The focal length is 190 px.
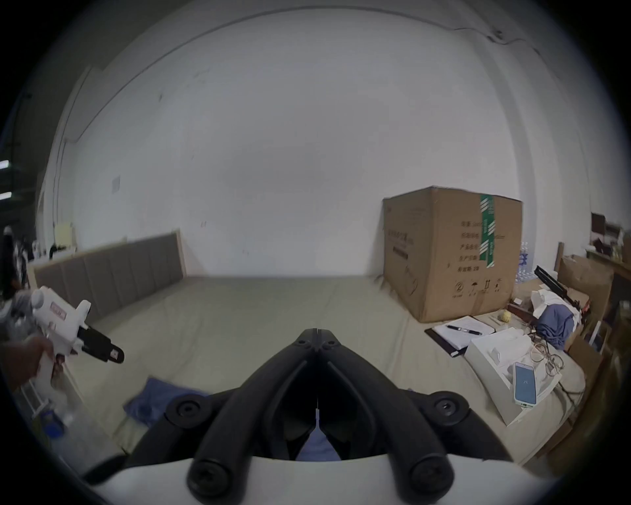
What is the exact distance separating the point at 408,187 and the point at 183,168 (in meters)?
1.67

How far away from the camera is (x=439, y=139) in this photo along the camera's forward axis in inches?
38.18

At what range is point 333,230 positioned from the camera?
117.0cm

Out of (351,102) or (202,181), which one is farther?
(202,181)

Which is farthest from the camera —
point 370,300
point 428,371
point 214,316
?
point 370,300

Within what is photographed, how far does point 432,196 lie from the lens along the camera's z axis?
0.51 meters

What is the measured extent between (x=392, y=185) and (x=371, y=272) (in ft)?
1.91

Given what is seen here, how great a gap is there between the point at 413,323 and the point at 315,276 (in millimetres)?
719

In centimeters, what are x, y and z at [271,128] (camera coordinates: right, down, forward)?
(-29.1, -83.6, 105.8)

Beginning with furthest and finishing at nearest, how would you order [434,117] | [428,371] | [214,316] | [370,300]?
[434,117]
[370,300]
[214,316]
[428,371]

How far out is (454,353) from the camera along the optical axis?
39.9 cm

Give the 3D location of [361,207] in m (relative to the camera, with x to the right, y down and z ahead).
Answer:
(0.291, -0.284, 1.129)

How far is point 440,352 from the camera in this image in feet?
1.40

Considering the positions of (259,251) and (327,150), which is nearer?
(327,150)

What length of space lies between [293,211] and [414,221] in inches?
29.06

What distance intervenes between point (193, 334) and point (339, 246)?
94.0 cm

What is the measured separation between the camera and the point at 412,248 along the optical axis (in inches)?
27.89

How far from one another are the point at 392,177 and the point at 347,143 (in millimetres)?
359

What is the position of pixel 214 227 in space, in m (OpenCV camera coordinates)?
(-0.729, -0.181, 1.220)

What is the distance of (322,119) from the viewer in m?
1.03

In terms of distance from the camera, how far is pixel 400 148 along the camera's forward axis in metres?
1.02

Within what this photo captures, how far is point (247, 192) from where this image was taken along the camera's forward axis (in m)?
1.16

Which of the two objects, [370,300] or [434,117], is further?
[434,117]
